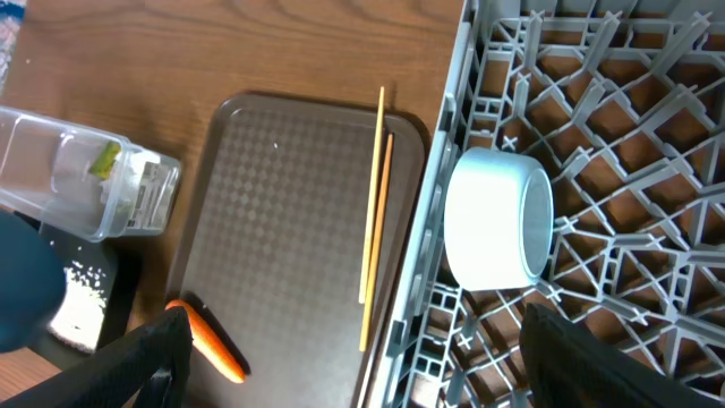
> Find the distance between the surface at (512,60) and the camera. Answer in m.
0.368 m
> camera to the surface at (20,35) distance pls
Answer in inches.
28.3 in
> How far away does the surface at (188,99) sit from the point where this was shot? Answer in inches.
21.2 in
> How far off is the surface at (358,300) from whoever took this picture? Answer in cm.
40.6 cm
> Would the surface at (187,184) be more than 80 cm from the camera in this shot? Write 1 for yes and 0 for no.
0
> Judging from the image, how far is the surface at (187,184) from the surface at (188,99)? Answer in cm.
12.8 cm
